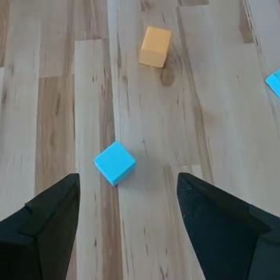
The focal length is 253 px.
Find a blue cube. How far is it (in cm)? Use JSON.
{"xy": [113, 162], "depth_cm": 24.2}
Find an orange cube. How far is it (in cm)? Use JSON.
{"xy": [154, 46], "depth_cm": 27.5}
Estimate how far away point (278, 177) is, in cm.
25.7
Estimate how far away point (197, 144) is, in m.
0.27
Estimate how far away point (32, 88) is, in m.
0.30
